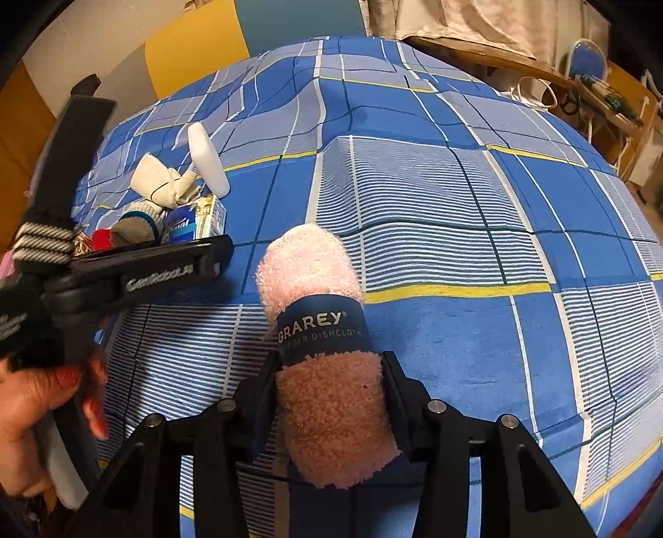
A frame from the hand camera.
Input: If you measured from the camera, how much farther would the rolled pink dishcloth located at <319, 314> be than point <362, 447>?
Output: roughly 2.5 centimeters
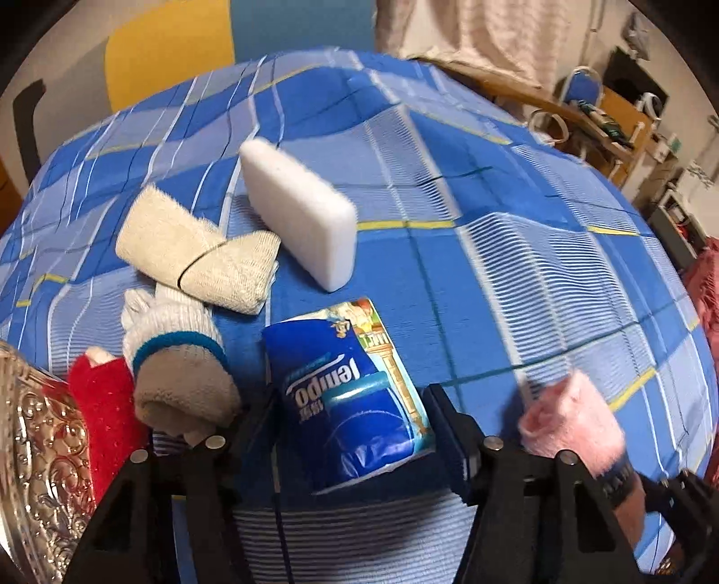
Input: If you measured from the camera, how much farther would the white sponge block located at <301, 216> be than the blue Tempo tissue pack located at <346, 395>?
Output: roughly 2.0 centimeters
